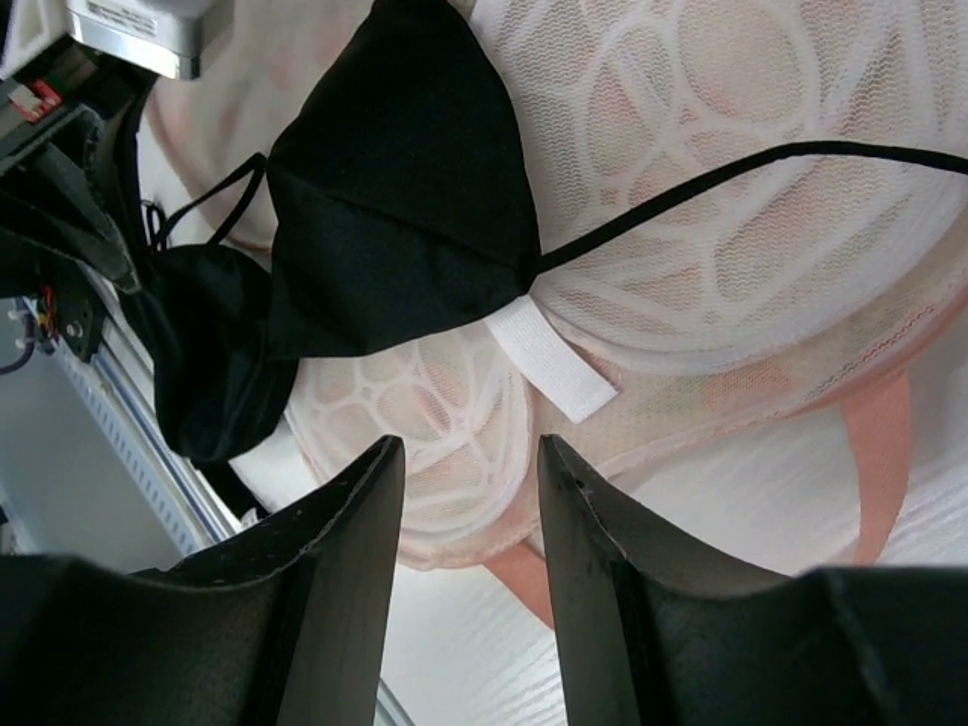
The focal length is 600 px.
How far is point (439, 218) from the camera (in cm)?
19.5
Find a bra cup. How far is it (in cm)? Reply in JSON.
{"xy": [409, 197], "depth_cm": 19.7}
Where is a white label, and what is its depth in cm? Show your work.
Position in the image: (552, 360)
Edges: (502, 309), (595, 410)
Size in the image = sqrt((595 - 502)**2 + (410 - 309)**2) = 137 px
Real size ~ 4.8 cm
Distance = focal length * real size / size in the image = 600 * 4.8 / 137 = 21.0 cm
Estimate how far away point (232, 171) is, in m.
0.325
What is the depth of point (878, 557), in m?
0.181
